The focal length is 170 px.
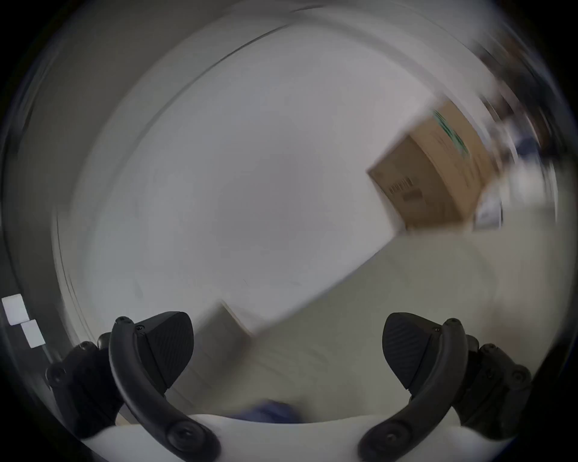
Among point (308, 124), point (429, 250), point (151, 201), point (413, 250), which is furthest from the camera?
point (151, 201)

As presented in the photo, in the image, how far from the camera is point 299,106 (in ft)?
3.89

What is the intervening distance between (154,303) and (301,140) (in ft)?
6.85

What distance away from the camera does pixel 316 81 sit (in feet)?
3.82

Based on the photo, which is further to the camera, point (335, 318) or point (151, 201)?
point (151, 201)

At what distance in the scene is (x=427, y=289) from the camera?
464 mm

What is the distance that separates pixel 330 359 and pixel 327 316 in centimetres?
32.0

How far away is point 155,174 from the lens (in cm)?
132.6

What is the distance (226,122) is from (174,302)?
5.677 feet

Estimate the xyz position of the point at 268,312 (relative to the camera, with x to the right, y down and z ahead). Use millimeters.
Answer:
(-158, 629, 1228)

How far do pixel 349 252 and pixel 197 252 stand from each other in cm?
118.7

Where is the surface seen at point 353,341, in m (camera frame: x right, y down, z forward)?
(0.233, 0.401, 0.513)

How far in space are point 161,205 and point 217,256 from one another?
0.79 m

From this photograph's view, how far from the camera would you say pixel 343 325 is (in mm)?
648

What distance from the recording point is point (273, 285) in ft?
4.01

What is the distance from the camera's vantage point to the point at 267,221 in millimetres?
1221

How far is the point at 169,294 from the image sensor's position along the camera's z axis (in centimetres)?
130.2

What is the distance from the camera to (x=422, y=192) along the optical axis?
67.2 cm

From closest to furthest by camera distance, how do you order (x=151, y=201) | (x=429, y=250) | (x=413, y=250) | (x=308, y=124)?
(x=429, y=250)
(x=413, y=250)
(x=308, y=124)
(x=151, y=201)

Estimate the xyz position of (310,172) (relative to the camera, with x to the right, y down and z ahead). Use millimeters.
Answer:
(151, -430, 1190)

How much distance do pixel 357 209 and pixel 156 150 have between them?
2.05 meters

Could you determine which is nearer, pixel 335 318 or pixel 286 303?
pixel 335 318

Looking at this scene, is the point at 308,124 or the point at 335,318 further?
the point at 308,124
